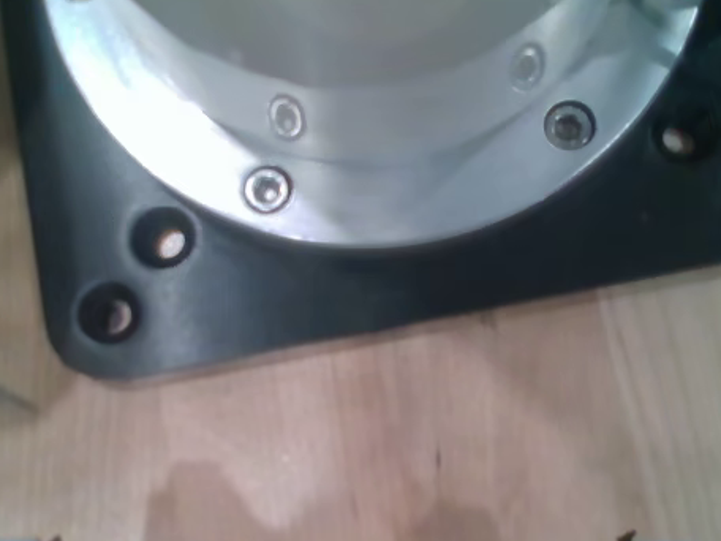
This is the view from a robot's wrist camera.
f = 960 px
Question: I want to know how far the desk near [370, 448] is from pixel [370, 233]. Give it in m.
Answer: 0.040

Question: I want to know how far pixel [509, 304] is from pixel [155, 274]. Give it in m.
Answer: 0.065

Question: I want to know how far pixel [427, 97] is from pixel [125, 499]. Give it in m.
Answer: 0.092

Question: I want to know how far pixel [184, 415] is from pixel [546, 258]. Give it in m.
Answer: 0.073

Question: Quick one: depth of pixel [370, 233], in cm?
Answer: 16.7

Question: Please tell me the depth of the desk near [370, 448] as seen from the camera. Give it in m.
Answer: 0.175

